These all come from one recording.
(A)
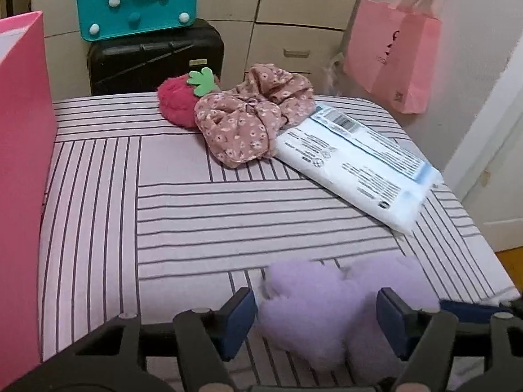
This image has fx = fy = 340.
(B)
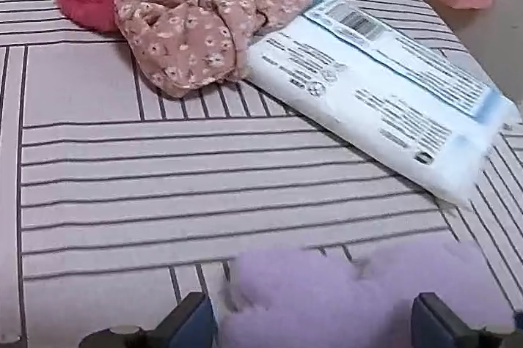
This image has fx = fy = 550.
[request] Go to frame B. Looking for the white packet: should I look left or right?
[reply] right
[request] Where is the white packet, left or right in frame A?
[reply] right
